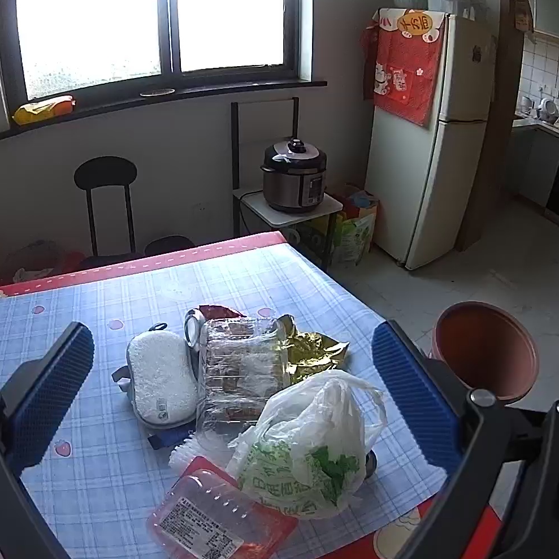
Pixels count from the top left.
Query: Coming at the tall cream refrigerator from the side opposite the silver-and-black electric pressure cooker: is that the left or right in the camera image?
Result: Right.
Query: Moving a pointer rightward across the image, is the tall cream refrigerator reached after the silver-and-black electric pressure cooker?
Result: Yes.
